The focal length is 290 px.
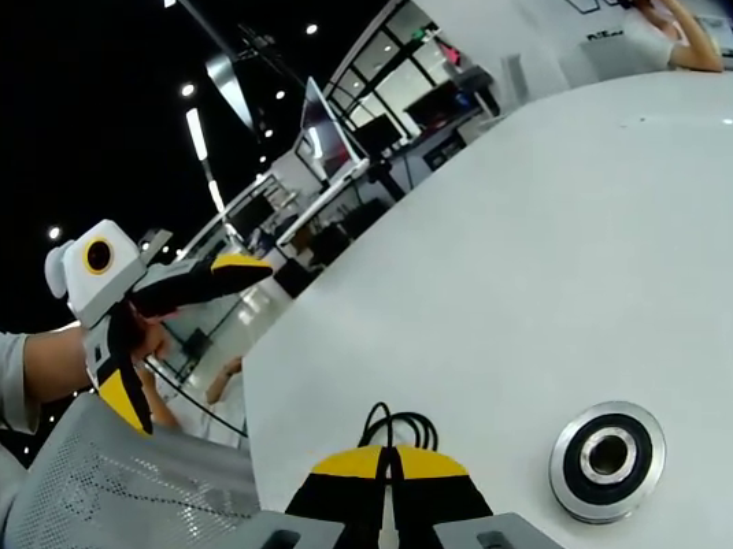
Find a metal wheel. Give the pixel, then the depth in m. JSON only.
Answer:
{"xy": [607, 460], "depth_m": 0.050}

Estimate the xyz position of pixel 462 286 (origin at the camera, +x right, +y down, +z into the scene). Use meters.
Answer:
(0.073, 0.009, 0.214)

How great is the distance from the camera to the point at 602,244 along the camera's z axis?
0.466 feet

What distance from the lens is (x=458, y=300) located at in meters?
0.204

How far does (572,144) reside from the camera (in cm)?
29.8

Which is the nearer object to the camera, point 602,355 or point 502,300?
point 602,355

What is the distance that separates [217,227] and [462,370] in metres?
5.009

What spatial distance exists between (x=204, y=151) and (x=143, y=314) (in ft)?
11.289

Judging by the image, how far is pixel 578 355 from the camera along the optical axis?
0.342ft

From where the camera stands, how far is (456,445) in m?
0.112

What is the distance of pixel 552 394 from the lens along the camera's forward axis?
0.326 feet

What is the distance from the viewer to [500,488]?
8.1cm

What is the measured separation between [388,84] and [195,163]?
273.6cm

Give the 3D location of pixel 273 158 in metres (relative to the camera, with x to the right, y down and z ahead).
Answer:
(-1.643, -2.052, 4.613)

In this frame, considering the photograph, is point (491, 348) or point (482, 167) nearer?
point (491, 348)

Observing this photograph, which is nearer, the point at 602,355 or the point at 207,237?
the point at 602,355

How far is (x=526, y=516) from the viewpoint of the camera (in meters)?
0.065

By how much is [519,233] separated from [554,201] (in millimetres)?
53
